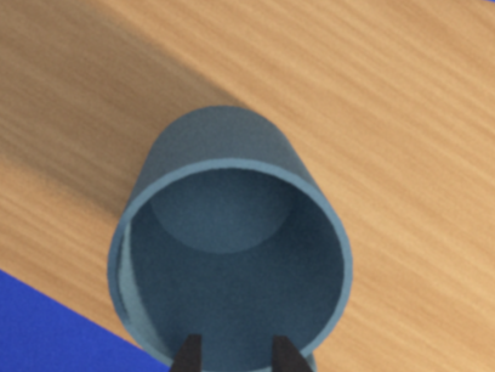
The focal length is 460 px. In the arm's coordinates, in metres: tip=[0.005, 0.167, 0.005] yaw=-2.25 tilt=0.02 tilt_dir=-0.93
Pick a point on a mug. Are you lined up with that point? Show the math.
Mug: pixel (228, 247)
Where the gripper would land: (225, 225)
Offset right in the image ~ 0.001 m
Offset up in the image ~ -0.013 m
Image right, in the arm's axes = (cos(yaw), sin(yaw)) = (cos(-2.25), sin(-2.25)) = (-0.628, -0.778)
Image up, in the arm's axes = (-sin(yaw), cos(yaw)) = (0.778, -0.628)
Move = offset right * image right + offset up * image up = 0.001 * (-0.628, -0.778) + (-0.013) * (0.778, -0.628) = (-0.011, 0.007) m
Target = tip + move = (0.005, 0.167) + (-0.011, 0.007) = (-0.006, 0.174) m
Length of the move = sqrt((-0.011)**2 + 0.007**2) = 0.013 m
Lined up (within 0.02 m)? 0.013 < 0.02, so yes
